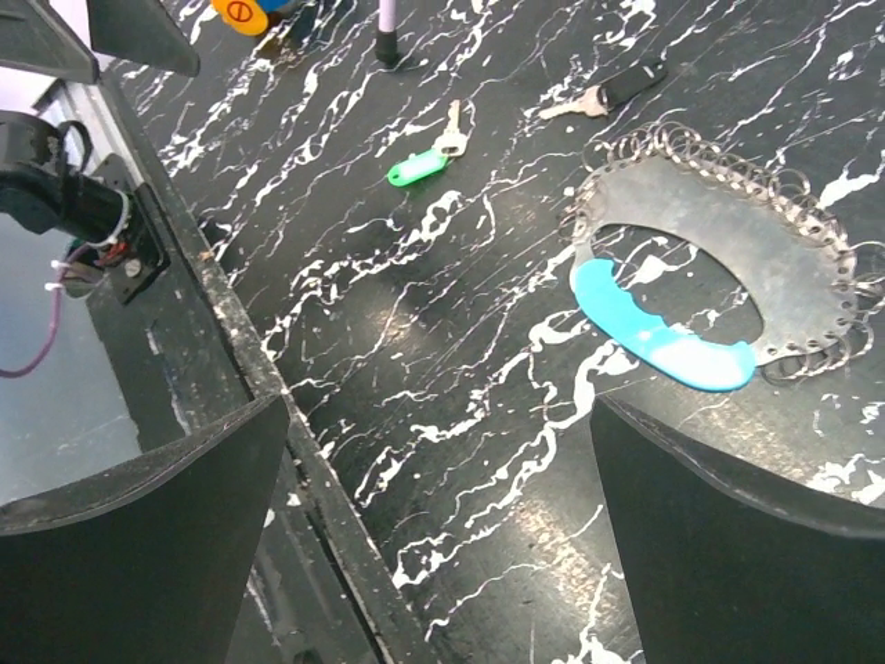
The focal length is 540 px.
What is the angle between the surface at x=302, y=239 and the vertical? About 90°.
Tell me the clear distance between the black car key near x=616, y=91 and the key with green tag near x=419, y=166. About 11.7 centimeters.
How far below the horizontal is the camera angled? About 61°.
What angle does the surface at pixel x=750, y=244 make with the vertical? About 89°.
